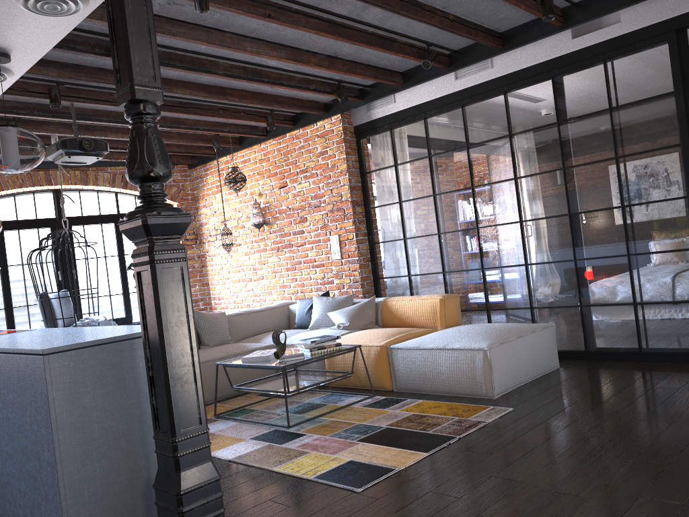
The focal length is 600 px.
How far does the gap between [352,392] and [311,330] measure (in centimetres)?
140

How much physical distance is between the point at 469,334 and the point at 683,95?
7.39ft

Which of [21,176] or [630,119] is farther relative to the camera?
[21,176]

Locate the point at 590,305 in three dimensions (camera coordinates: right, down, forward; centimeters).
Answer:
(197, 34, 478)

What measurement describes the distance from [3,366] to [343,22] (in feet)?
10.3

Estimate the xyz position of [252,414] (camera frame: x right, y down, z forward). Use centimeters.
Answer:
(-67, 110, 434)

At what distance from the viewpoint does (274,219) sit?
710 centimetres

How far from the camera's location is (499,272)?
17.5 ft

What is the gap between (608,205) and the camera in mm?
4626

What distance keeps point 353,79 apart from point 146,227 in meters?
3.98

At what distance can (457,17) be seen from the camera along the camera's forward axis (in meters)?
4.40

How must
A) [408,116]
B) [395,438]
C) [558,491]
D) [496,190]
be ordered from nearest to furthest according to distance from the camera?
[558,491], [395,438], [496,190], [408,116]

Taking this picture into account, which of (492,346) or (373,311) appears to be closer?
(492,346)

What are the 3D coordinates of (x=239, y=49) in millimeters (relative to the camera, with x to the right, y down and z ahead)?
(-746, -1507, 4225)

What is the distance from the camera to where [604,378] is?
13.6 ft

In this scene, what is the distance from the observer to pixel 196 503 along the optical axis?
2.12 meters

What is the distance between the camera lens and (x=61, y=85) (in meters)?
4.76

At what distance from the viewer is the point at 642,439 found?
2.86 m

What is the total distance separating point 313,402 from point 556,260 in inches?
90.9

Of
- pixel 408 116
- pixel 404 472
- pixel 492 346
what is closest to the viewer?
pixel 404 472

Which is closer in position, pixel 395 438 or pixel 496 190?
pixel 395 438

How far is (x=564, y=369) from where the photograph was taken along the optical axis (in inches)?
181

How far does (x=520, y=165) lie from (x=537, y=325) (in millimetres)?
1407
